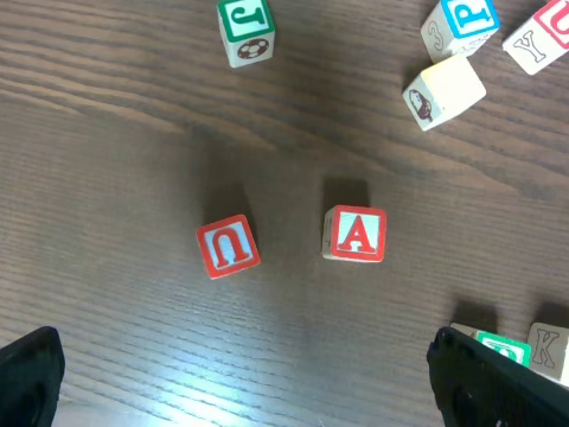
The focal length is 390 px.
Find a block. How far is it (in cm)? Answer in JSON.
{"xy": [224, 236], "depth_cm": 21.7}
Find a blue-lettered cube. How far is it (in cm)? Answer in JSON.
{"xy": [461, 24], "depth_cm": 23.2}
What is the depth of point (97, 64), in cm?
26.6
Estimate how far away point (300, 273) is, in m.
0.24
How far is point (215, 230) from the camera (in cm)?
21.8
